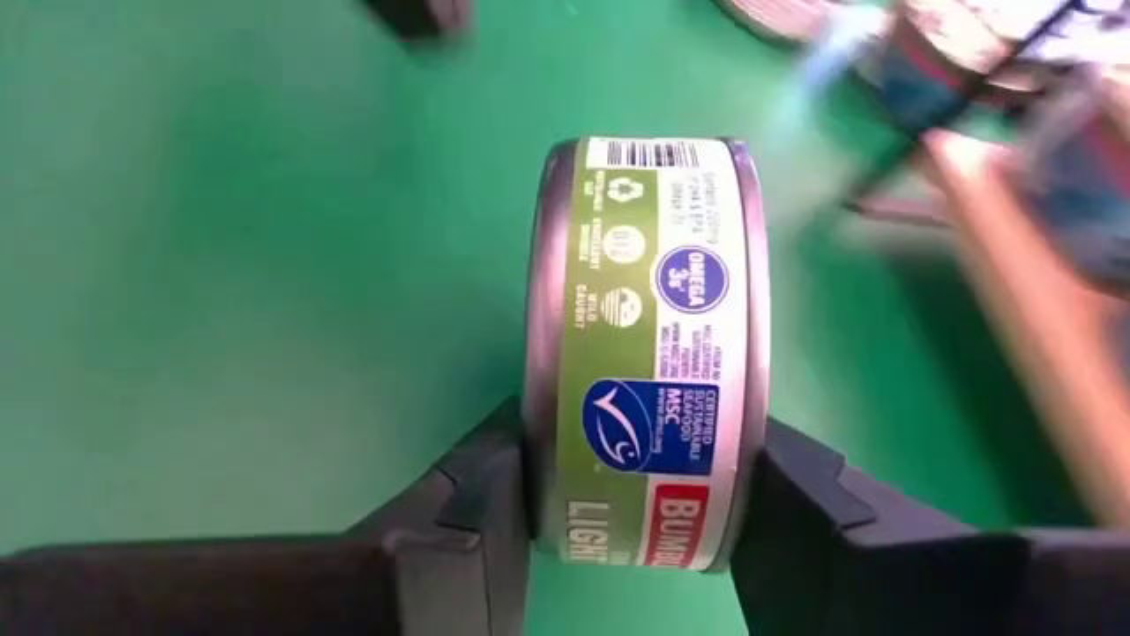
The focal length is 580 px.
I need the width of the tuna tin. 3.4 centimetres
What's the depth to the tuna tin? 8.0 centimetres
If you measured the tuna tin with a tape, what would you get along its longest side? 7.1 centimetres
